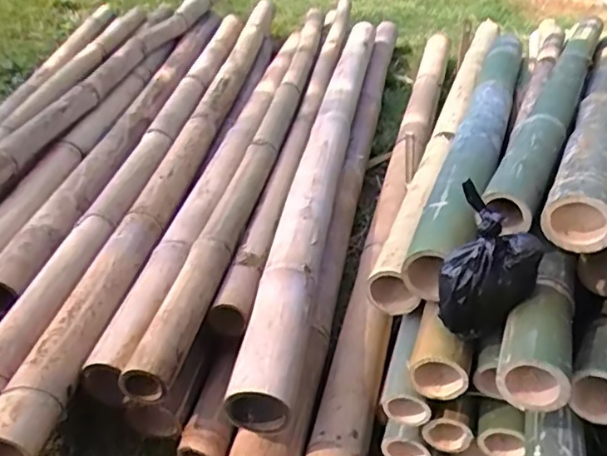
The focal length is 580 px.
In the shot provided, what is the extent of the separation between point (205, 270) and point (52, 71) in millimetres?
855

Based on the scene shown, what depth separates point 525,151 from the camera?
2.352ft

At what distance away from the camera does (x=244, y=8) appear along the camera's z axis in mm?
2413

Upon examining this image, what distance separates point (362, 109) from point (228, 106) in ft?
1.093

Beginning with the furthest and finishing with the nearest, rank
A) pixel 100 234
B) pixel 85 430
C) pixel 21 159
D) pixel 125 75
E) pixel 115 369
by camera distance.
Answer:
pixel 125 75 > pixel 21 159 > pixel 100 234 > pixel 85 430 > pixel 115 369

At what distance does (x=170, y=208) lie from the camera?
1060 mm

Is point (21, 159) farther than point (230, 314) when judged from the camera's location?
Yes

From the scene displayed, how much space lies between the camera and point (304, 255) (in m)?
0.872

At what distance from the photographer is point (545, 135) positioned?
74.4 cm

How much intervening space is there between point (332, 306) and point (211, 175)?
353mm

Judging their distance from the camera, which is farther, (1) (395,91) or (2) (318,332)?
(1) (395,91)

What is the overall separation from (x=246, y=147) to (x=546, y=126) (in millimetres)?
618

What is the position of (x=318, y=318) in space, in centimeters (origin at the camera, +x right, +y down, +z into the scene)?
(2.3, 13.3, 86.4)

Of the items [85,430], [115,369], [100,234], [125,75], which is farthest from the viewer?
[125,75]

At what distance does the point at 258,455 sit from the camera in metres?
0.717

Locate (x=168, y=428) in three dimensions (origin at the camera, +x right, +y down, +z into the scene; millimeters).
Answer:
(-190, 282, 821)

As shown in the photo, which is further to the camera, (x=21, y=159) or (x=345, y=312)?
(x=21, y=159)

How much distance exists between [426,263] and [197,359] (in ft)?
1.236

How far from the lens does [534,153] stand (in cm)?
71.5

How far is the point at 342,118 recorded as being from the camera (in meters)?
1.315

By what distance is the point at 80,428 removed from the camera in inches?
32.27

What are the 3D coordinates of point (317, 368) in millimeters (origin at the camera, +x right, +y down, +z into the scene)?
(20, 200, 836)

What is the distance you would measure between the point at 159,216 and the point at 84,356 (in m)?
0.325
